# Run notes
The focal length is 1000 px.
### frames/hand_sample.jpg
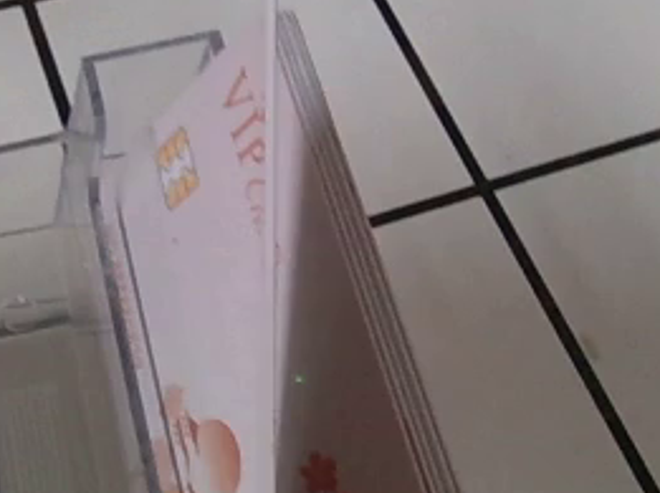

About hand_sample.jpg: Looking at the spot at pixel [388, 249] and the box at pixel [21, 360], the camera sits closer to the box at pixel [21, 360].
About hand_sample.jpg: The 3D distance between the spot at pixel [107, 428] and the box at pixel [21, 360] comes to 0.7in.
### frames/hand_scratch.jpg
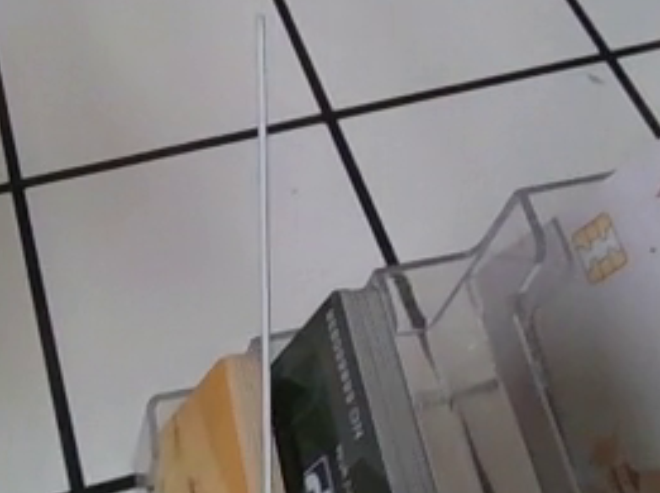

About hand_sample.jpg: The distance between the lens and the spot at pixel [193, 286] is 5.8in.
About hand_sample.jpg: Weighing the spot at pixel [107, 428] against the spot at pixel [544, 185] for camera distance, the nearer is the spot at pixel [107, 428].
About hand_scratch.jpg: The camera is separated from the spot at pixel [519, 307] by 7.7in.
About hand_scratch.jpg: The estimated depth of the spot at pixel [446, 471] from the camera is 7.3in.
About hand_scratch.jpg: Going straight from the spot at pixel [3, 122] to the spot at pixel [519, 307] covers 7.3in.
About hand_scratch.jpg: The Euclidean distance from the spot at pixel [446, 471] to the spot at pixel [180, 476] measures 2.7in.
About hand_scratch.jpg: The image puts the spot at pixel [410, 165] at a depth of 12.2in.
